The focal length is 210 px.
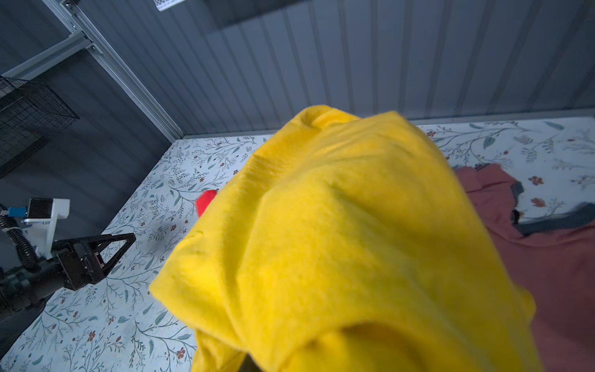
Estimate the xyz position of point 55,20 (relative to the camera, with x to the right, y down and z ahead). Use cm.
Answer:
(-63.2, -41.1, 56.9)

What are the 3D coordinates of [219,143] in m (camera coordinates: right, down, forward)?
(-0.231, -0.120, 0.717)

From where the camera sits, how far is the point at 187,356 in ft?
1.16

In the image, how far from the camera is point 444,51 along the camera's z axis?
1.291ft

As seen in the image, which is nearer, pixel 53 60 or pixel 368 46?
pixel 368 46

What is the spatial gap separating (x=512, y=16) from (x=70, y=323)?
1.03 m

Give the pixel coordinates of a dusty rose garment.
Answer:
(563, 257)

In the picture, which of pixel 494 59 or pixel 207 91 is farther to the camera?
pixel 207 91

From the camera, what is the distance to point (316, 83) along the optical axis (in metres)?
0.53

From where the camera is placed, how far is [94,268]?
0.34m

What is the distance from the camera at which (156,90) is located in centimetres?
73.7

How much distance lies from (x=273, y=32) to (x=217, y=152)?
0.37 metres

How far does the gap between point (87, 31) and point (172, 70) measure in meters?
0.24

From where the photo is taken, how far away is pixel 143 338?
0.40 metres

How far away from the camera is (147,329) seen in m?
0.41

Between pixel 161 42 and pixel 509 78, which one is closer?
pixel 509 78

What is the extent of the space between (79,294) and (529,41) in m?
1.06

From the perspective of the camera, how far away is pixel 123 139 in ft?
2.37
